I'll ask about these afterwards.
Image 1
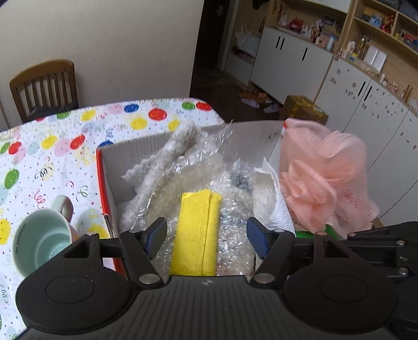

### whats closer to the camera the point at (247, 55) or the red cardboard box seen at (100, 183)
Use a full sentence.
Between the point at (247, 55) and the red cardboard box seen at (100, 183), the lens is nearest to the red cardboard box seen at (100, 183).

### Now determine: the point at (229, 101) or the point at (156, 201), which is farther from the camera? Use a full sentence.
Between the point at (229, 101) and the point at (156, 201), the greater distance from the camera belongs to the point at (229, 101).

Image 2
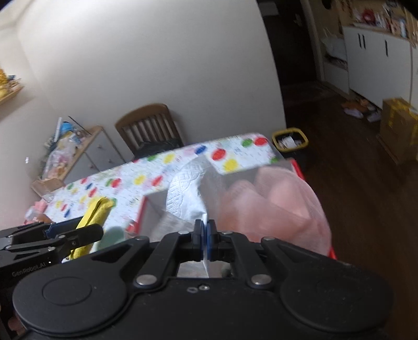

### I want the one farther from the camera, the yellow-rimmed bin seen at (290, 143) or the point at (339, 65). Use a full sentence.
Of the yellow-rimmed bin seen at (290, 143) and the point at (339, 65), the one sitting further away is the point at (339, 65).

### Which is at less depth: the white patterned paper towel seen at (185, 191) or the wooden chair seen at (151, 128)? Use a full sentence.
Between the white patterned paper towel seen at (185, 191) and the wooden chair seen at (151, 128), the one more in the foreground is the white patterned paper towel.

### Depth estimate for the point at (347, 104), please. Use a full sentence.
The camera depth at the point at (347, 104) is 63.5 inches.

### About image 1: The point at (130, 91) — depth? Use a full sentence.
The distance from the camera to the point at (130, 91) is 40.3 inches.

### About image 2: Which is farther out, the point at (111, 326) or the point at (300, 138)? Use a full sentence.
Checking the point at (111, 326) against the point at (300, 138), the farther from the camera turns out to be the point at (300, 138).

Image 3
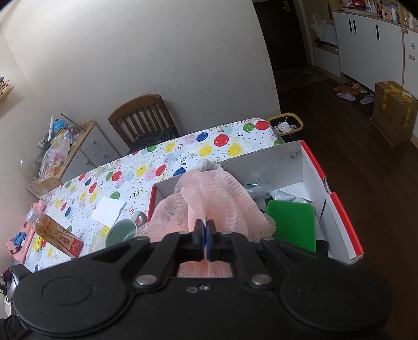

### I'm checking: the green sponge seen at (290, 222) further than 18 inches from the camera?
No.

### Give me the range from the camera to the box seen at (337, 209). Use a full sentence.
Along the camera's viewing axis, the box seen at (337, 209) is 7.6 inches out.

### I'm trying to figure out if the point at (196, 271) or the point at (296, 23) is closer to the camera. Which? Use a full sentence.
Looking at the point at (196, 271) and the point at (296, 23), the camera sits closer to the point at (196, 271).

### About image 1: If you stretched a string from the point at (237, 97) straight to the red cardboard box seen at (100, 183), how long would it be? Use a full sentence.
The distance of the point at (237, 97) from the red cardboard box seen at (100, 183) is about 89.5 inches.

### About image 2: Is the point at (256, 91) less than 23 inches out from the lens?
No.

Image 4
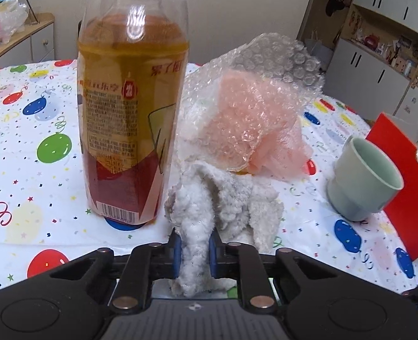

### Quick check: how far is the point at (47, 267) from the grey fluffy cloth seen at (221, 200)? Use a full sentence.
The grey fluffy cloth seen at (221, 200) lies at a distance from the point at (47, 267) of about 5.3 inches.

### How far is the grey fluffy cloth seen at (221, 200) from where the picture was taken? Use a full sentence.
The grey fluffy cloth seen at (221, 200) lies at roughly 5.4 inches from the camera.

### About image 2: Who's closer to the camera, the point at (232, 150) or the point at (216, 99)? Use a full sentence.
In the depth comparison of the point at (232, 150) and the point at (216, 99), the closer one is the point at (232, 150).

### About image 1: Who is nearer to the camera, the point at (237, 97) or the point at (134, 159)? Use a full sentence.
Of the point at (237, 97) and the point at (134, 159), the shallower in depth is the point at (134, 159).

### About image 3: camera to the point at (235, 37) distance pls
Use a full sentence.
The camera is separated from the point at (235, 37) by 34.9 inches.

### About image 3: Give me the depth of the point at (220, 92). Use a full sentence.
Measured from the camera, the point at (220, 92) is 45.0 inches away.

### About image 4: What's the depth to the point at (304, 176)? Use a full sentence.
The point at (304, 176) has a depth from the camera of 10.9 inches.

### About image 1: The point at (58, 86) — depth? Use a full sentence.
The camera depth at the point at (58, 86) is 28.6 inches.

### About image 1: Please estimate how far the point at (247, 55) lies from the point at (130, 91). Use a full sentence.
The point at (130, 91) lies at a distance from the point at (247, 55) of about 74.3 inches.

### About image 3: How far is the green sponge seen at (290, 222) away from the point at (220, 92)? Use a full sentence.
The actual distance between the green sponge seen at (290, 222) and the point at (220, 92) is close to 43.1 inches.

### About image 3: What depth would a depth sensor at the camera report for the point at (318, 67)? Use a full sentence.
From where the picture was taken, the point at (318, 67) is about 80.3 inches away.

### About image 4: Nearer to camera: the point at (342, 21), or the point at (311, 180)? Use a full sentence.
Of the point at (342, 21) and the point at (311, 180), the shallower in depth is the point at (311, 180).

